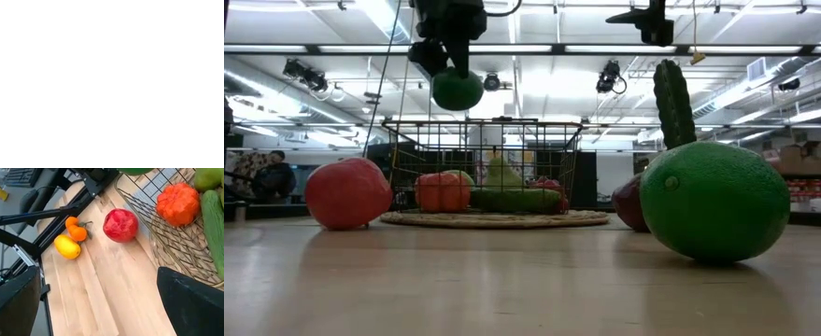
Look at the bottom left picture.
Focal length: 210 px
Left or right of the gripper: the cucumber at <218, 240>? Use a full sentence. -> The side of the gripper that the cucumber at <218, 240> is on is the right.
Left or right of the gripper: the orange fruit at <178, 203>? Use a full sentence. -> The side of the gripper that the orange fruit at <178, 203> is on is the right.
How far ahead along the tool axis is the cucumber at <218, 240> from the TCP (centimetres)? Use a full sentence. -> In the pointing direction, the distance still to close between the jaws and the cucumber at <218, 240> is 20.4 cm.
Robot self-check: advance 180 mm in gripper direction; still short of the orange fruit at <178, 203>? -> Yes
